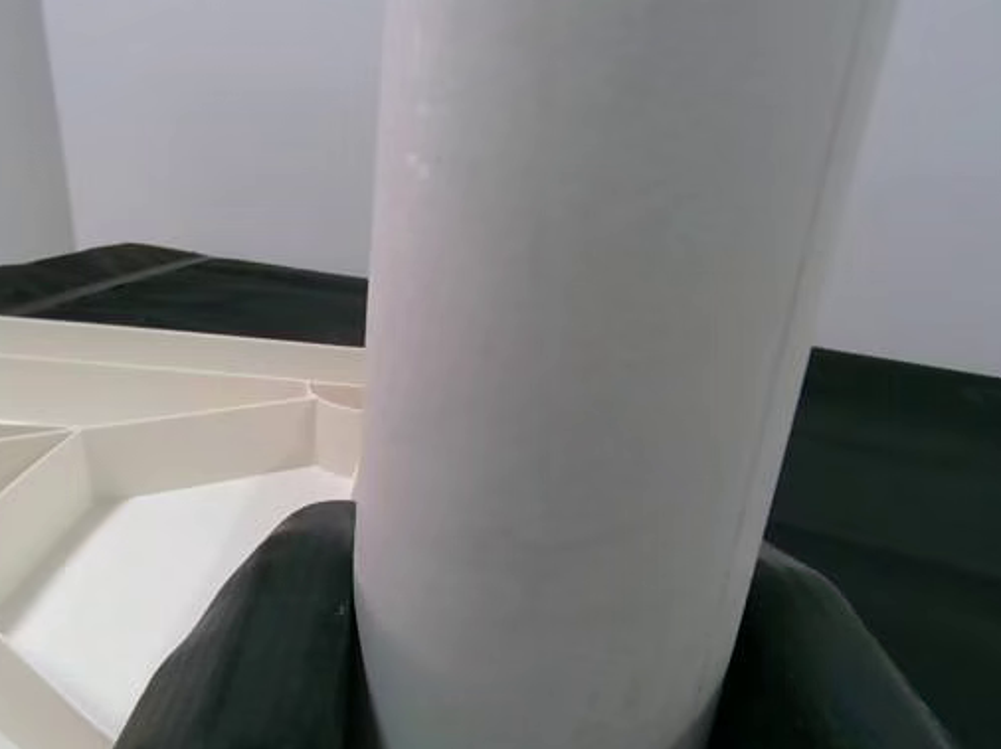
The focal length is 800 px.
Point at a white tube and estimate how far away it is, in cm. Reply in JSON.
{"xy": [610, 170], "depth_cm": 5.2}
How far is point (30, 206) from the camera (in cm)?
80.8
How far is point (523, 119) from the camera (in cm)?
5.3
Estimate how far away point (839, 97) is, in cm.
5.5
